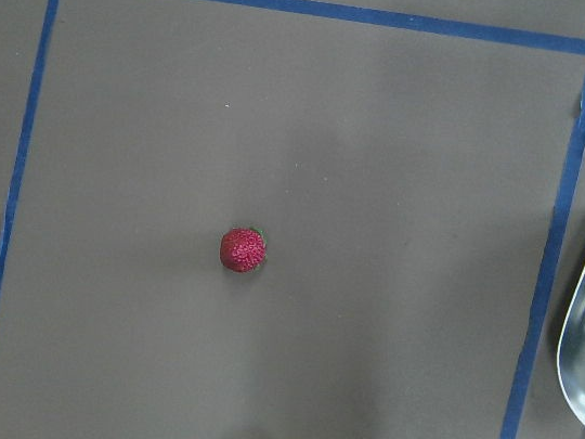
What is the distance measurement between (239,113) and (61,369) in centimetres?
24.3

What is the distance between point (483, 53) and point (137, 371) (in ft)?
1.111

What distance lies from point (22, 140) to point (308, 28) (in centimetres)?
24.3

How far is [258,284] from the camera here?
0.364m

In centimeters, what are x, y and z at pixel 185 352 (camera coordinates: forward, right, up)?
(37.3, -8.0, -10.0)

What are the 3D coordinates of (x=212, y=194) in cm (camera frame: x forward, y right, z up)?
(37.2, -5.9, 1.8)

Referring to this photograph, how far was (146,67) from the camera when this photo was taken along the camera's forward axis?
1.259 ft

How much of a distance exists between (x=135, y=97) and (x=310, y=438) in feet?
0.932

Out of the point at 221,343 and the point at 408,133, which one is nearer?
the point at 408,133

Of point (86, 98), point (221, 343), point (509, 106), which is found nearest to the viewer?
point (509, 106)

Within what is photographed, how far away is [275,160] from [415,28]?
133 millimetres

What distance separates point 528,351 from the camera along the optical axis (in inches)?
12.84

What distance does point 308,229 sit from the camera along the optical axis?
1.172 feet

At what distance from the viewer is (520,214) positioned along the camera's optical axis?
12.94 inches

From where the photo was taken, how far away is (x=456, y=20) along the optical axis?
34.0 centimetres

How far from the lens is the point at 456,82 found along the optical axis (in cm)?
33.9

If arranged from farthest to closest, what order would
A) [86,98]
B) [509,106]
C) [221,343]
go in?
[86,98] → [221,343] → [509,106]

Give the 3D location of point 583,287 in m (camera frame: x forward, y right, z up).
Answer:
(0.309, 0.182, -0.043)

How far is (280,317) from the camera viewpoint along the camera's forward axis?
36.0cm

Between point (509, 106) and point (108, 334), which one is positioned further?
point (108, 334)

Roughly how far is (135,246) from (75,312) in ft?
0.239

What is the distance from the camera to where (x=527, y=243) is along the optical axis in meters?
0.328

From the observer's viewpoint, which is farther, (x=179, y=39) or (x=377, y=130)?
(x=179, y=39)
